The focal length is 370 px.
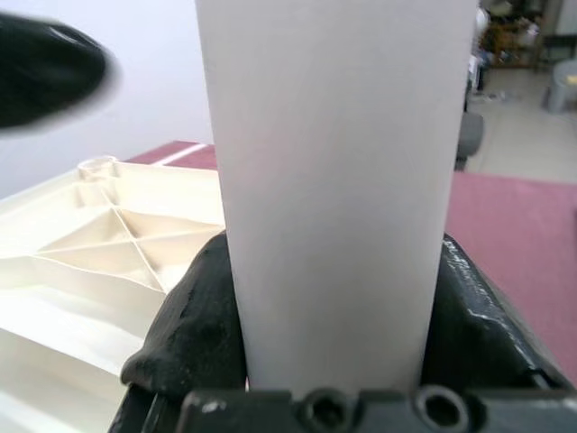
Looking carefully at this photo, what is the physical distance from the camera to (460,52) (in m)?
0.05

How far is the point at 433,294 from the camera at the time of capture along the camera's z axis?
0.06 meters

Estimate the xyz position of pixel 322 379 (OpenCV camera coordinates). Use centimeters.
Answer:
(0.6, 3.0, 6.4)

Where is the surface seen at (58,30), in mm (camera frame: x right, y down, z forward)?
(-62, -48, 97)

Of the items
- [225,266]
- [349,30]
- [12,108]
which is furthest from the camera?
[12,108]

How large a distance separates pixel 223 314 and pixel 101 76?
8.4 cm

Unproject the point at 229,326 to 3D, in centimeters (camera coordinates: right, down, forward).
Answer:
(-1.0, 2.0, 6.2)

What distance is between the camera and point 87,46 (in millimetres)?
102

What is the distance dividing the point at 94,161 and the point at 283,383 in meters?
0.47

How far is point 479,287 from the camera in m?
0.06

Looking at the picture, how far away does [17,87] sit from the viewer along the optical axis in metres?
0.10

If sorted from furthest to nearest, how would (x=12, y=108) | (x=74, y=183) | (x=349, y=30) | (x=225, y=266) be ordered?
(x=74, y=183)
(x=12, y=108)
(x=225, y=266)
(x=349, y=30)

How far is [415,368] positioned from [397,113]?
0.04m

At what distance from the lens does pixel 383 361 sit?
0.06 m

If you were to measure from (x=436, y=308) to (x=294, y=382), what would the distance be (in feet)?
0.09

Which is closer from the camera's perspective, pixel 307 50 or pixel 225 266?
pixel 307 50

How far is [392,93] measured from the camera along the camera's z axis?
51 mm

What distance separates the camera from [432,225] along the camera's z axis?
57 millimetres

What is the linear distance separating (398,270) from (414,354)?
18 millimetres

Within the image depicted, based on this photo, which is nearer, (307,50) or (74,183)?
(307,50)

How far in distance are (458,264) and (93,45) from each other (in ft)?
0.36

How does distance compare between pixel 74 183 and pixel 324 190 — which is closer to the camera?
pixel 324 190

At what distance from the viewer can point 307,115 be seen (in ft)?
0.17
